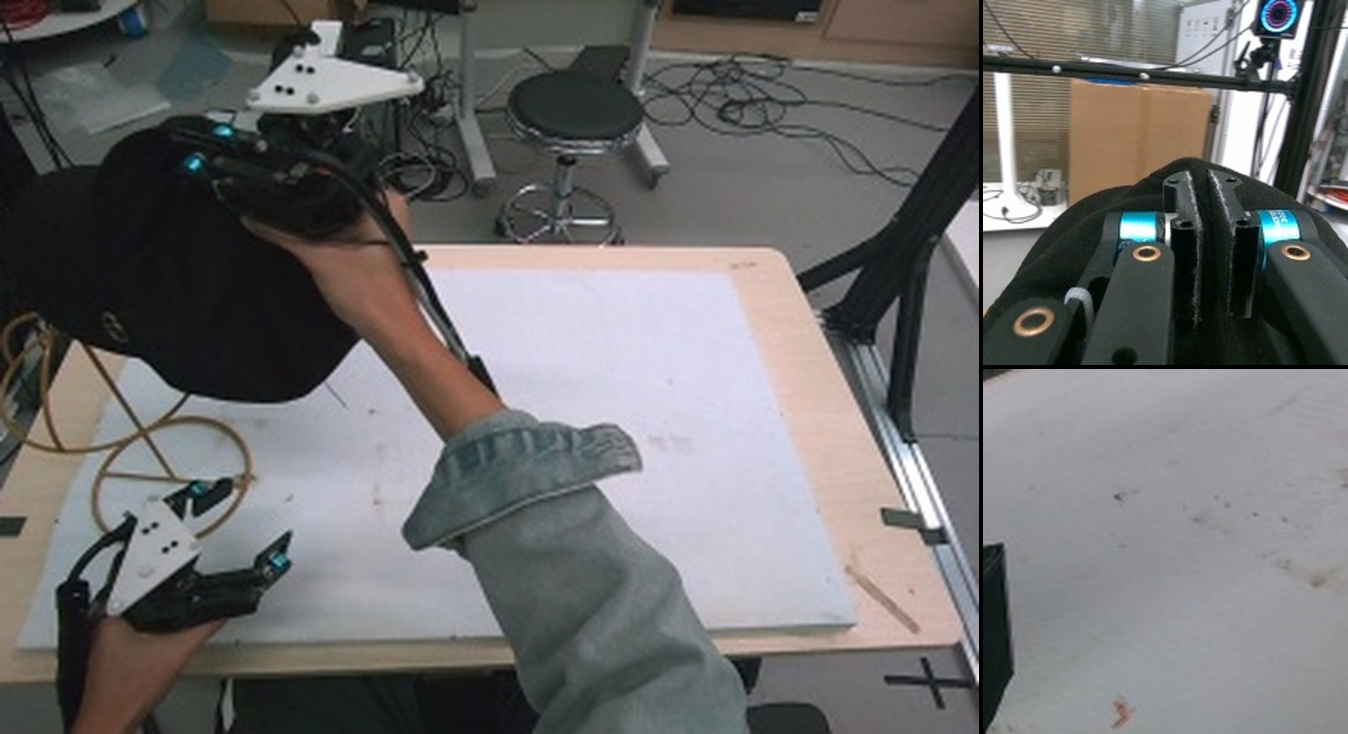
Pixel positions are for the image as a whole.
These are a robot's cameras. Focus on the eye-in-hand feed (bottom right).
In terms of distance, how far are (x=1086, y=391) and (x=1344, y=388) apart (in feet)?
0.623

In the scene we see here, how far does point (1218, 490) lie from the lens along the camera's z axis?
297 millimetres

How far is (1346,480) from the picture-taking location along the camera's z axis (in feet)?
0.937

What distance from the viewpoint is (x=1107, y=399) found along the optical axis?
41.8cm

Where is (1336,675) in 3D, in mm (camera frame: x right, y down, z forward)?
(58, 42, 193)

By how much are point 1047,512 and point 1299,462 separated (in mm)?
138

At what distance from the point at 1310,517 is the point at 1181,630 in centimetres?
8.8

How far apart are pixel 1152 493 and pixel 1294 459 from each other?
7.9cm

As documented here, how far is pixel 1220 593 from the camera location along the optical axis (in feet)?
0.768

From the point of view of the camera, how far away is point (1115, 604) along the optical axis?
0.239m

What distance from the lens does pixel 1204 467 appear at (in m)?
0.317

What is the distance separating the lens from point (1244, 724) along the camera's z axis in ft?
0.602

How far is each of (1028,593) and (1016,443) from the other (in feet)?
0.529

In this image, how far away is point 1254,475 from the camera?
30.2 cm

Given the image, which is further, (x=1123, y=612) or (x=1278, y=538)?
(x=1278, y=538)

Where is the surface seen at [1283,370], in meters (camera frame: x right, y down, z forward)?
(0.084, -0.129, 0.408)

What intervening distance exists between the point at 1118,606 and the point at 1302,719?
0.295 feet

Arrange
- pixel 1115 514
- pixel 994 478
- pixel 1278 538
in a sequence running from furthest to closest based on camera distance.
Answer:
1. pixel 994 478
2. pixel 1115 514
3. pixel 1278 538

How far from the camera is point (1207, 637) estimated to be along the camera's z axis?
8.49 inches

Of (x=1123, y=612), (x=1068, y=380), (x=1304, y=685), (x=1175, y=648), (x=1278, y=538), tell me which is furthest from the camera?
(x=1068, y=380)

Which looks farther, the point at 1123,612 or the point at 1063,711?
the point at 1123,612

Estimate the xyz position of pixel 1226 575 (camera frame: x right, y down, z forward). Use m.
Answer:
(0.026, 0.010, 0.243)

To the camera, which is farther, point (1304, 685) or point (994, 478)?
point (994, 478)
